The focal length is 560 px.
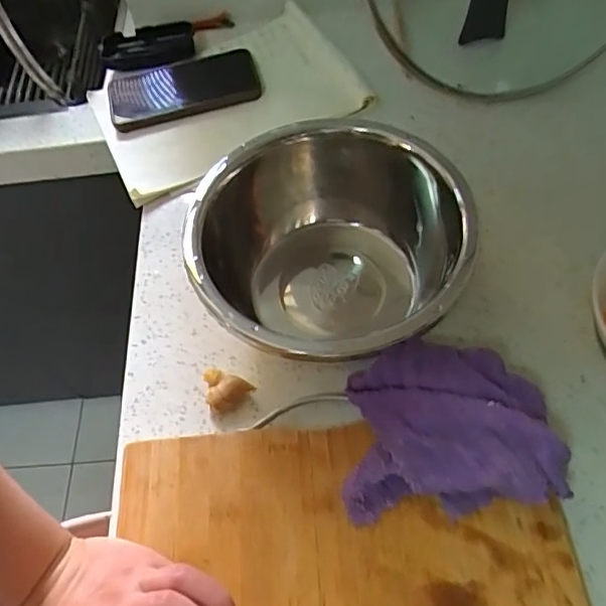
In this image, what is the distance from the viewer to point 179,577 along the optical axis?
1.066 ft

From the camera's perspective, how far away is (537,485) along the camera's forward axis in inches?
14.07

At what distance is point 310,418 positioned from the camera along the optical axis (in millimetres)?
438

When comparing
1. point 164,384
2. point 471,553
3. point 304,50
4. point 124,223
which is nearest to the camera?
point 471,553

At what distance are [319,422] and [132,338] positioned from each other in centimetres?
18.3

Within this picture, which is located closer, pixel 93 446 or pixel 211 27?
pixel 211 27

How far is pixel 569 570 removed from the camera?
1.173 feet

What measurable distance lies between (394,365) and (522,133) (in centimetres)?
35.5

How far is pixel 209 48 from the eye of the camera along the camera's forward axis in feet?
2.287

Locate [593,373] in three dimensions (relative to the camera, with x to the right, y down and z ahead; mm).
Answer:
(235, 57, 452)

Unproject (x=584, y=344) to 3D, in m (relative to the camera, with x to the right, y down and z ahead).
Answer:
(0.231, 0.034, 0.460)

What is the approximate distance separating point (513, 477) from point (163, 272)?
34.7 centimetres

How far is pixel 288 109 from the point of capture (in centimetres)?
64.9

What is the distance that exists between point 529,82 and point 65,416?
1158 mm

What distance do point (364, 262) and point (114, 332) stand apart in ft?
2.123

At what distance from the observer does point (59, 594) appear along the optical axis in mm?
335

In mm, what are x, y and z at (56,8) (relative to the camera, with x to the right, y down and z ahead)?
(-368, -441, 837)

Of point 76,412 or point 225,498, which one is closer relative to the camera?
point 225,498

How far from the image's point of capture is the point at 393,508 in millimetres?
381

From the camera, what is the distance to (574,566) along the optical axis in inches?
14.13

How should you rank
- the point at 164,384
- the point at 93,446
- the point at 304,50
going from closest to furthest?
the point at 164,384 → the point at 304,50 → the point at 93,446

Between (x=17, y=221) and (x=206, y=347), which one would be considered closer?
(x=206, y=347)

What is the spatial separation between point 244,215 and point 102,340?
670mm
